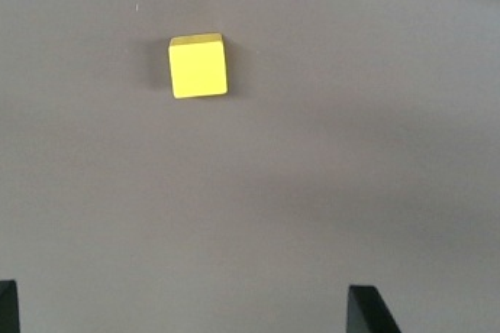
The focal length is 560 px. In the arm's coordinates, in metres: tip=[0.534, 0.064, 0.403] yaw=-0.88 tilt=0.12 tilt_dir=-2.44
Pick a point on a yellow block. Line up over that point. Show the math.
Yellow block: at (197, 55)
Going straight down, the gripper lands at: (209, 69)
Error right in the picture ~ -0.010 m
Error up in the picture ~ 0.012 m
Picture right, in the arm's axes = (cos(yaw), sin(yaw)) = (cos(-0.88), sin(-0.88)) = (0.637, -0.771)
Picture up, in the arm's axes = (-sin(yaw), cos(yaw)) = (0.771, 0.637)
Move = error right * picture right + error up * picture up = -0.010 * (0.637, -0.771) + 0.012 * (0.771, 0.637) = (0.003, 0.015) m
Goal = tip + move = (0.534, 0.064) + (0.003, 0.015) = (0.537, 0.079) m
Length of the move = sqrt(0.003**2 + 0.015**2) = 0.015 m
Lined up already (within 0.02 m)? 0.015 < 0.02, so yes
